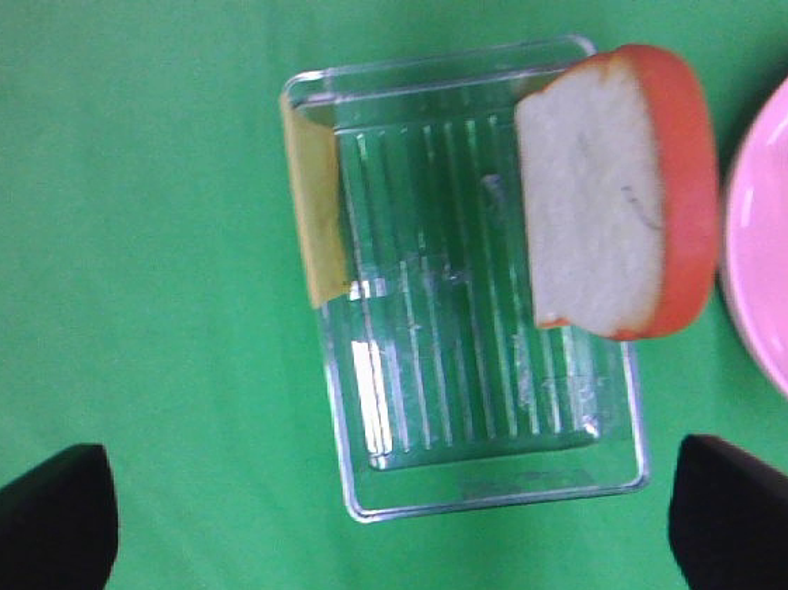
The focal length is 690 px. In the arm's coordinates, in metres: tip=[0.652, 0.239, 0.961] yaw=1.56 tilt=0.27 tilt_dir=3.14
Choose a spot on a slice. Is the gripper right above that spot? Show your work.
Slice: at (615, 139)
Going straight down, the gripper lands at: (385, 328)
Gap right in the image ≈ 0.076 m
Gap up in the image ≈ 0.078 m
Image right, in the arm's axes = (cos(yaw), sin(yaw)) = (cos(1.56), sin(1.56)) = (0.011, 1.000)
Image up, in the arm's axes = (-sin(yaw), cos(yaw)) = (-1.000, 0.011)
Move = gap right × image right + gap up × image up = 0.076 × (0.011, 1.000) + 0.078 × (-1.000, 0.011) = (-0.077, 0.077) m
New position = tip + move = (0.652, 0.239) + (-0.077, 0.077) = (0.575, 0.316) m
Distance to move = √((-0.077)² + 0.077²) = 0.109 m
Lined up (within 0.02 m)? 0.109 ≥ 0.02, so no
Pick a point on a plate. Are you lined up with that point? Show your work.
Plate: at (766, 266)
Going straight down, the gripper lands at: (385, 328)
Gap right in the image ≈ 0.184 m
Gap up in the image ≈ 0.034 m
Image right, in the arm's axes = (cos(yaw), sin(yaw)) = (cos(1.56), sin(1.56)) = (0.011, 1.000)
Image up, in the arm's axes = (-sin(yaw), cos(yaw)) = (-1.000, 0.011)
Move = gap right × image right + gap up × image up = 0.184 × (0.011, 1.000) + 0.034 × (-1.000, 0.011) = (-0.032, 0.184) m
New position = tip + move = (0.652, 0.239) + (-0.032, 0.184) = (0.620, 0.423) m
Distance to move = √((-0.032)² + 0.184²) = 0.187 m
Lined up (within 0.02 m)? 0.187 ≥ 0.02, so no
